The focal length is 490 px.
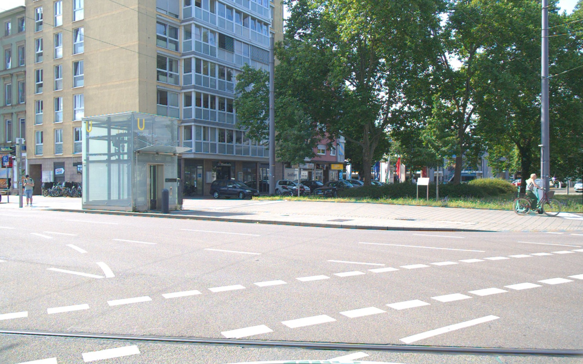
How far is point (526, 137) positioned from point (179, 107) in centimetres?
3252

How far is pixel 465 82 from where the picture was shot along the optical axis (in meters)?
42.1

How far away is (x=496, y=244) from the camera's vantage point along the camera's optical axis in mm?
11250

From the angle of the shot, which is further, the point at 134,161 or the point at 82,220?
the point at 134,161

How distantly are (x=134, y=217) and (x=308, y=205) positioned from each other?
32.9ft

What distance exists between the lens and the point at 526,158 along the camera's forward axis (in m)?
45.6

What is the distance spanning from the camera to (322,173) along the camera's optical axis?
65254 millimetres

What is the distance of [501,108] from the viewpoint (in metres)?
36.2

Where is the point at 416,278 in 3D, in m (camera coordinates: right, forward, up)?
(1.79, 7.33, -1.41)

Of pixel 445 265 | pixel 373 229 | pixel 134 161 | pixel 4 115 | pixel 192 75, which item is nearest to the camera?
pixel 445 265

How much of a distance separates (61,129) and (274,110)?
20.7 m

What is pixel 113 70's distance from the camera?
133 feet

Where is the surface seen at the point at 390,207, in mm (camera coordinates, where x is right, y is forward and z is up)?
(4722, 24704, -1370)

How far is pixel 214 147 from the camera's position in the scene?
1733 inches

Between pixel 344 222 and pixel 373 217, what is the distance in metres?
3.08

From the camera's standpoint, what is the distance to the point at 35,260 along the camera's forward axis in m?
9.47

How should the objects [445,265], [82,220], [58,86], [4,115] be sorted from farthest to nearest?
[4,115] → [58,86] → [82,220] → [445,265]

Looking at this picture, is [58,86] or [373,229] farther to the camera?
[58,86]

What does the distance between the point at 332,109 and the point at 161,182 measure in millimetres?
22856

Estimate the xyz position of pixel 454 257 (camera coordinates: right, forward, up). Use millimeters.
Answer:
(2976, 9220, -1398)

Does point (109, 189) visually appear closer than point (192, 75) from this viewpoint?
Yes

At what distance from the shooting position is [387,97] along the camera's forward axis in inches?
1585

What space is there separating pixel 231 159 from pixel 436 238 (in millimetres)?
34912
